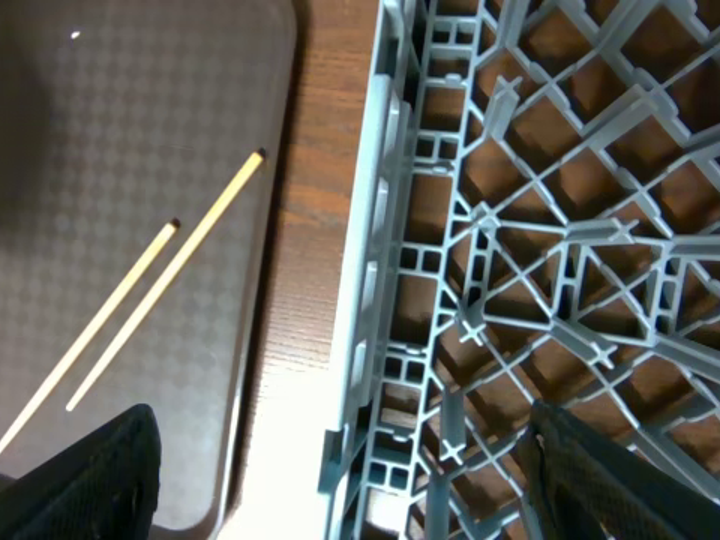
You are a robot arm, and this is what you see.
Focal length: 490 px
### Calculate the distance from point (x=569, y=456) to point (x=117, y=87). Report lengths in millimeters. Tell me briefly.
distance from point (x=569, y=456) to point (x=117, y=87) is roughly 371 mm

### Could you estimate how far point (x=569, y=456) is from the camera in millimeters? Use a full sentence.
The estimated depth of point (x=569, y=456) from the camera is 77 mm.

### Which object has the greater depth, point (x=117, y=87) or point (x=591, y=347)? Use a full sentence.
Ranking point (x=117, y=87) and point (x=591, y=347) by depth, the farther comes out as point (x=117, y=87).

### So how far away from us is point (x=195, y=255) in this picture in millimeters? Use a full sentence.
The estimated depth of point (x=195, y=255) from the camera is 333 mm.

### How far is point (x=539, y=120) located from point (x=470, y=98) in millimeters? Use a full sentence.
The actual distance between point (x=539, y=120) and point (x=470, y=98) is close to 42 mm.

### Depth of point (x=155, y=249) from the viewer in millimeters? Tell me briefly.
The camera depth at point (x=155, y=249) is 338 mm.

### What's the distance to point (x=470, y=98) from the camera position in millimeters? Tell me briefly.
The distance from the camera to point (x=470, y=98) is 283 mm.

